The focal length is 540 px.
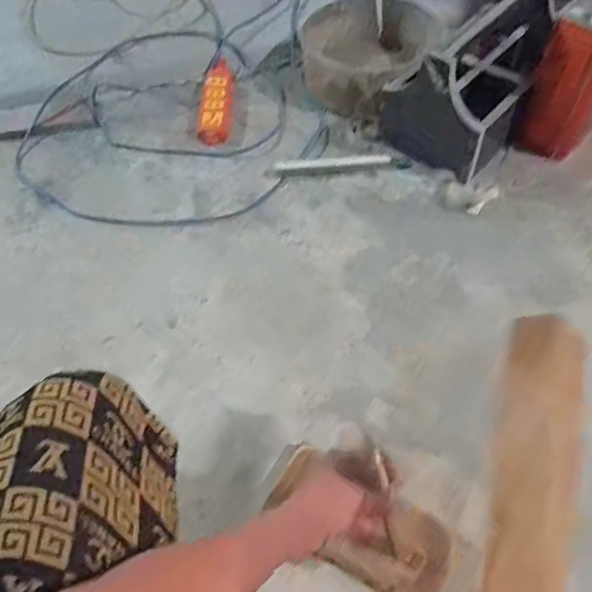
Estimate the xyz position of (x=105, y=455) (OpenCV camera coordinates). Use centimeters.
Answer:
(-14.2, 11.9, 40.5)

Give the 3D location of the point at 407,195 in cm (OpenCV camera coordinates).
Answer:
(19.9, -17.9, 96.1)

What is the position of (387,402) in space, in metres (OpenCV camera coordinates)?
(0.129, 0.149, 0.758)

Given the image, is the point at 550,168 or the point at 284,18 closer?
the point at 550,168

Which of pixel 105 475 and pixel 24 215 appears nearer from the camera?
pixel 105 475

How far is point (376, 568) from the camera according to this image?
2.048 feet

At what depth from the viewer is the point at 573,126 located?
0.98 metres

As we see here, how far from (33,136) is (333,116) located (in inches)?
24.29

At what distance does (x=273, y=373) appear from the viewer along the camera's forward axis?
2.537ft

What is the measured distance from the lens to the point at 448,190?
96.3 centimetres

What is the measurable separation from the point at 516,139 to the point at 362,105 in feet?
0.99

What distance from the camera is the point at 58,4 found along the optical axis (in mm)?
1352

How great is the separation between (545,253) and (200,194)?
60.4 centimetres

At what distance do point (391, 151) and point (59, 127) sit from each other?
679 millimetres

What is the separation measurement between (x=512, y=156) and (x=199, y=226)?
1.960 feet

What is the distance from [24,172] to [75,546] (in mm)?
914

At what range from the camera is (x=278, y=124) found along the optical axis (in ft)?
3.62

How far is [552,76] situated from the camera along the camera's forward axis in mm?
919

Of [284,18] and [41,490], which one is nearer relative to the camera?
[41,490]

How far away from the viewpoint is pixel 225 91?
1.14 m

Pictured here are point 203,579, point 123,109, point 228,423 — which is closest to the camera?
point 203,579

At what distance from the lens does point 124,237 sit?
0.94 metres

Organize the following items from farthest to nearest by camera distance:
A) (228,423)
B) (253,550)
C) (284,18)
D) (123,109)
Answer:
(284,18), (123,109), (228,423), (253,550)
